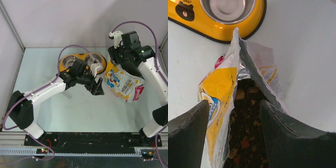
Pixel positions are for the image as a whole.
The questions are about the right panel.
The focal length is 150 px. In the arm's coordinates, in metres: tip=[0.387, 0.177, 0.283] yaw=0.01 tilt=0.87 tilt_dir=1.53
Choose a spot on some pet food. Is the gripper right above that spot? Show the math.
Pet food: at (245, 122)
Where the gripper would land: (228, 89)
Error right in the picture ≈ 0.028 m
Error up in the picture ≈ -0.056 m
Picture right, in the arm's axes = (cos(yaw), sin(yaw)) = (cos(0.01), sin(0.01)) = (1.000, 0.010)
Picture up, in the arm's axes = (-sin(yaw), cos(yaw)) = (-0.010, 1.000)
Move = error right × picture right + error up × picture up = 0.028 × (1.000, 0.010) + (-0.056) × (-0.010, 1.000) = (0.029, -0.056) m
New position = tip + move = (0.387, 0.177) + (0.029, -0.056) = (0.416, 0.121) m
Length of the move = √(0.029² + (-0.056)²) = 0.063 m
Lined up (within 0.02 m)? 0.063 ≥ 0.02, so no
